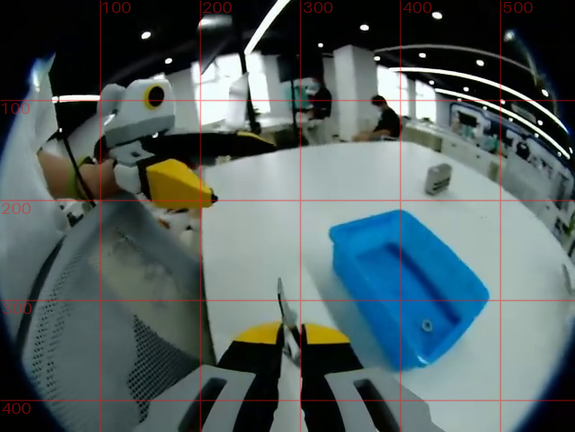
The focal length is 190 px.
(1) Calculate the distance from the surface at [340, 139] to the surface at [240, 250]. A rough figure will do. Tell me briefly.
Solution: roughly 417 centimetres
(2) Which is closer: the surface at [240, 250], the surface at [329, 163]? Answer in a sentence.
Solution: The surface at [240, 250] is closer.
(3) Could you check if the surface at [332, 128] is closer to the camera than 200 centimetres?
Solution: No
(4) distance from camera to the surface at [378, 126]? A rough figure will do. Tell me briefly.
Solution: Maybe 210 centimetres.
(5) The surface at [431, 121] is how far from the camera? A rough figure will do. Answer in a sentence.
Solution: The depth is 340 centimetres.
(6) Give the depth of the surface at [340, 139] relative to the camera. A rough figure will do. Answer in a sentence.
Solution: That's 373 centimetres.
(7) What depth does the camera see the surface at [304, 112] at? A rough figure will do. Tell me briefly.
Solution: Looks like 167 centimetres.
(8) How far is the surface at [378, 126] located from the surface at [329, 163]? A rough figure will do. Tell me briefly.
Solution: About 222 centimetres apart.
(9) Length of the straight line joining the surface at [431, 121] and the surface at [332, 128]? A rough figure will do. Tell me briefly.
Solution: About 287 centimetres apart.
